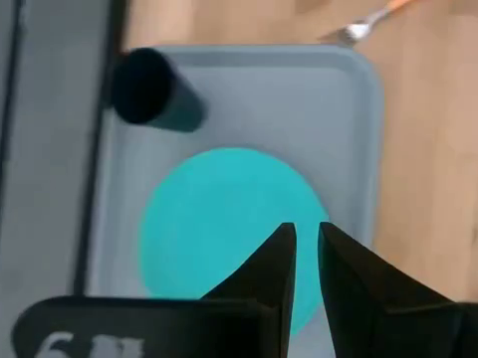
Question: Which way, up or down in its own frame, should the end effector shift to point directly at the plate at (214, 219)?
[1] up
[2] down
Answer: 2

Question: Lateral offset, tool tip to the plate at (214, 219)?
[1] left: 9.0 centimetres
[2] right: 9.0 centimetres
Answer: 1

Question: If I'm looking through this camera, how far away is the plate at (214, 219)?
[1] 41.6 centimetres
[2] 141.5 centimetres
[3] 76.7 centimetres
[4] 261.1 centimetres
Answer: 1

